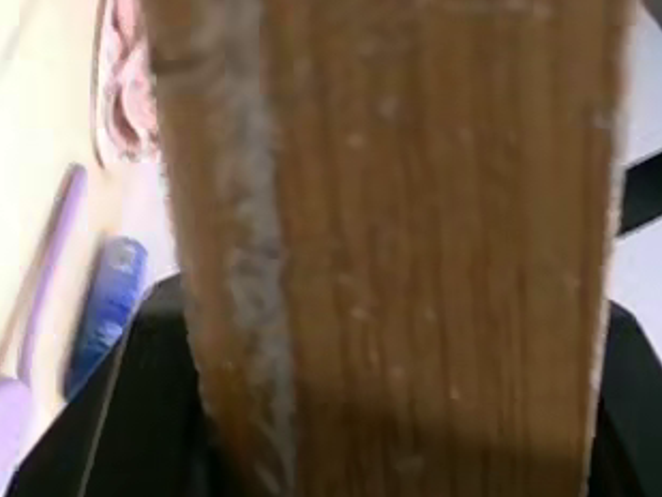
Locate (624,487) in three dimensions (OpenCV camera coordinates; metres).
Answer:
(0.021, 0.017, 0.063)

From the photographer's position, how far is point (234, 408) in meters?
0.062

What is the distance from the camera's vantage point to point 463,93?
55 mm

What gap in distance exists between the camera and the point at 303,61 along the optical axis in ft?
0.177

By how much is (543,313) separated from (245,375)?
0.021m

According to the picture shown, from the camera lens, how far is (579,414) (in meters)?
0.063

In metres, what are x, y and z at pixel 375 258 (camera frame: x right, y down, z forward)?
(0.003, 0.001, 0.057)

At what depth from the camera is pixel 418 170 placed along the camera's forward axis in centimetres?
5.6

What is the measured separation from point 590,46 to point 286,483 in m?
0.038

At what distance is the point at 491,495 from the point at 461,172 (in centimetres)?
2.5

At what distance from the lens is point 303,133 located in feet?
0.181

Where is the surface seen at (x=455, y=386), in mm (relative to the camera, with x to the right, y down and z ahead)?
(9, 10, 61)

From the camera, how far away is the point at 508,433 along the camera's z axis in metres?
0.063

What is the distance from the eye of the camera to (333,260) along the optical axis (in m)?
0.057

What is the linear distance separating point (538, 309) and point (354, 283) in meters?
0.013

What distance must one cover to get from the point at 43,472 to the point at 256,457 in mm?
16

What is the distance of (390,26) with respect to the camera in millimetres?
54
